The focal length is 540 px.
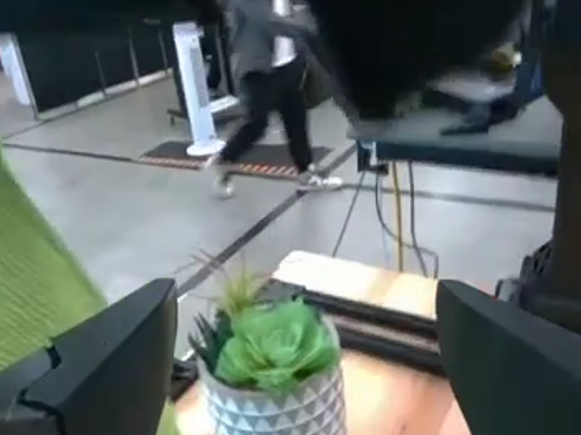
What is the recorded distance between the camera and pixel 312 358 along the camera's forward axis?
17.57 inches

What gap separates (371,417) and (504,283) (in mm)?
270

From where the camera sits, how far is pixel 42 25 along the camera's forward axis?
4.00 inches

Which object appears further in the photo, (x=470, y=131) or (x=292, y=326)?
(x=470, y=131)

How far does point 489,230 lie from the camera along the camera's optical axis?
242.1 centimetres

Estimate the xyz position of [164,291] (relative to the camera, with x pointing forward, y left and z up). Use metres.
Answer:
(0.097, 0.023, -0.014)

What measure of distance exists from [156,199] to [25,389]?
10.776 ft

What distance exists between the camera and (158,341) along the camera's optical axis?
92 millimetres

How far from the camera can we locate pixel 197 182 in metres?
3.398

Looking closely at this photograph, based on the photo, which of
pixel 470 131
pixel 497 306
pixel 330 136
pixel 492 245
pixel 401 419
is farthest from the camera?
pixel 330 136

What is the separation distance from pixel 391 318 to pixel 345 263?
159 millimetres

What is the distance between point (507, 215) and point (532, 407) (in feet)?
8.624

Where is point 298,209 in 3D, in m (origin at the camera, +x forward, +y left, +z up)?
(2.887, -0.039, 0.045)

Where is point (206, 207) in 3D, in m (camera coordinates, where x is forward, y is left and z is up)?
(3.054, 0.488, 0.057)

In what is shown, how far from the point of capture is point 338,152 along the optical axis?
3.520 m

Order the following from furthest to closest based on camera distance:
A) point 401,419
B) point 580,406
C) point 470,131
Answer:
point 470,131, point 401,419, point 580,406

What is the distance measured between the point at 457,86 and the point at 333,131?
2.987m

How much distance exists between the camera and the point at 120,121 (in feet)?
16.165

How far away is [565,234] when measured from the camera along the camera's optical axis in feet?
1.467

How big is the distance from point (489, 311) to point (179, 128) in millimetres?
4529

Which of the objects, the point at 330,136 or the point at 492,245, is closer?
the point at 492,245

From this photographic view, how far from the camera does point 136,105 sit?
203.06 inches

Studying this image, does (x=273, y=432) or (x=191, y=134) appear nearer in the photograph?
(x=273, y=432)
